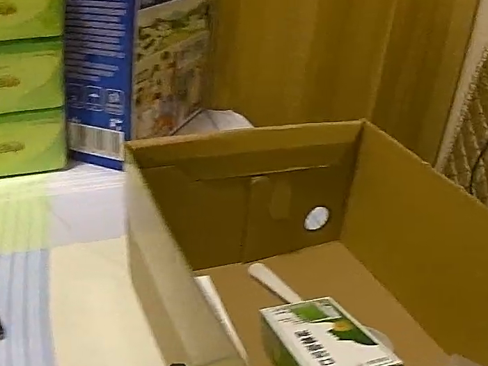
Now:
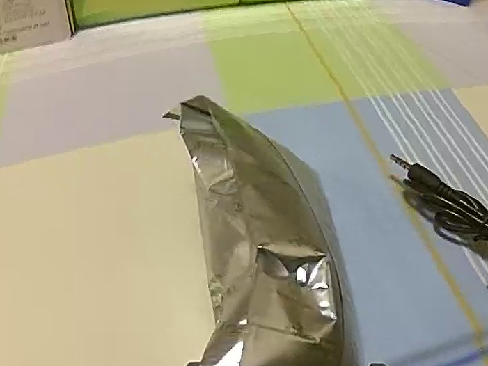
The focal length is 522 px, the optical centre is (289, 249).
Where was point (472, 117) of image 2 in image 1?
[49, 269]
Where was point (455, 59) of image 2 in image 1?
[74, 222]
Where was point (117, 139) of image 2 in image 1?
out of view
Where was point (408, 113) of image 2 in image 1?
[5, 267]
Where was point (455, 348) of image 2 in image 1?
out of view
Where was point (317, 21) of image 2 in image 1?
out of view
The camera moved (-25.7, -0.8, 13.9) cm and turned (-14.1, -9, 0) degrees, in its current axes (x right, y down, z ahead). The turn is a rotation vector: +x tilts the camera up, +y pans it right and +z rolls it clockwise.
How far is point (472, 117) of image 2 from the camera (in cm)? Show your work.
In image 1: (49, 269)
Lens distortion: too large to triangulate
Estimated depth: about 30.4 cm
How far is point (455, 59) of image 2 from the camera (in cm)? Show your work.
In image 1: (74, 222)
Lens distortion: too large to triangulate
Estimated depth: about 35.0 cm
